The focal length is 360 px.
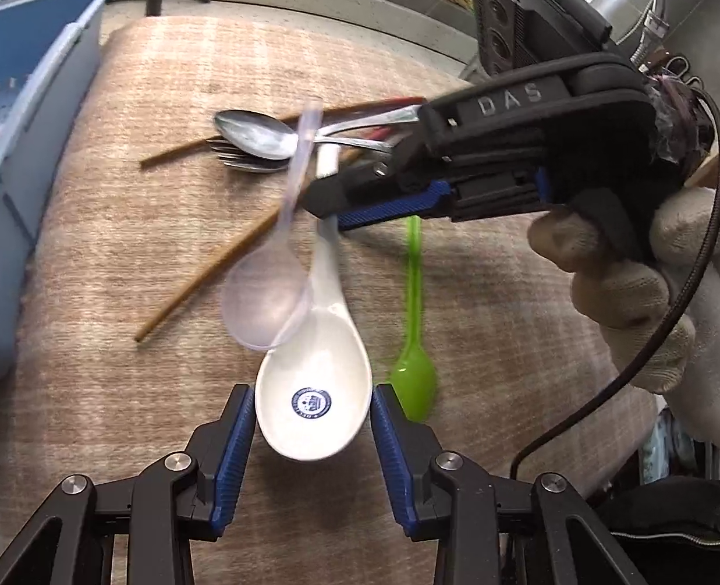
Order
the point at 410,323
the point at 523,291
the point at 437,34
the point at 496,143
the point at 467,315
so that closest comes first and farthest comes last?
the point at 496,143, the point at 410,323, the point at 467,315, the point at 523,291, the point at 437,34

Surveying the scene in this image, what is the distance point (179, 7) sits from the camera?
0.268 metres

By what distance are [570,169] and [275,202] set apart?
0.134 m

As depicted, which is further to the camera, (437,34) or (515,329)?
(437,34)

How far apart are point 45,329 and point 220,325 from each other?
7.5 cm

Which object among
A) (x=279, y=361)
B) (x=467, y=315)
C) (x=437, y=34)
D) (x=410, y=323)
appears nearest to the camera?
(x=279, y=361)

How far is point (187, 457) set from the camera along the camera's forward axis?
72 millimetres

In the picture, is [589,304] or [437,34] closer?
[589,304]

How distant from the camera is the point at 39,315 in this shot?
10.0 centimetres

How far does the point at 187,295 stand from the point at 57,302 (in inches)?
2.23

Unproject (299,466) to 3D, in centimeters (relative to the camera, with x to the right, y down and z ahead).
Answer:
(-2.2, 6.8, 12.7)

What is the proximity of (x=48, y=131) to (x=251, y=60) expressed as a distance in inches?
5.79

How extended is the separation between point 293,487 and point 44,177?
0.184m

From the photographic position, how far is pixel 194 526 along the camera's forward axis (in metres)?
0.059

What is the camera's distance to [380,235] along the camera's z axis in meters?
0.188

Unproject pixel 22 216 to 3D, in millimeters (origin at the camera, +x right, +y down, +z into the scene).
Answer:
(-141, -34, 99)

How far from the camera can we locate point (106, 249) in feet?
0.399

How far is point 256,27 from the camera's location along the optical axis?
222mm

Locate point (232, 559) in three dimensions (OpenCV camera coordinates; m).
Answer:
(-0.045, 0.102, 0.102)

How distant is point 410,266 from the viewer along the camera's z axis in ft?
0.612

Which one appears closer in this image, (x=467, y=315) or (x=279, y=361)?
(x=279, y=361)

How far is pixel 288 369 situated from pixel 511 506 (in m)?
0.086

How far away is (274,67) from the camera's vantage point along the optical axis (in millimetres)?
208
